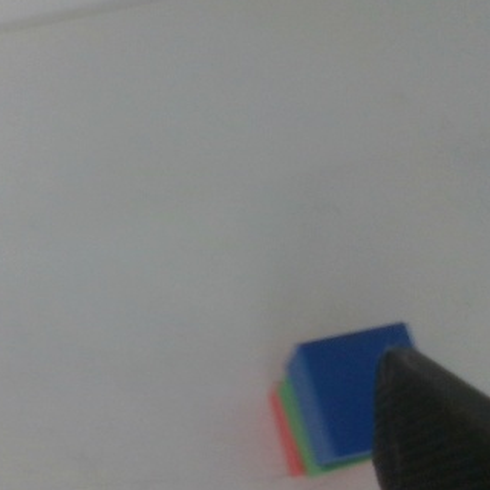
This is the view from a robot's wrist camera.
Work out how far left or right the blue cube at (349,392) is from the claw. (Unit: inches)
3.3 in right
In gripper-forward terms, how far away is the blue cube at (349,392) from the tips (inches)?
6.3 in
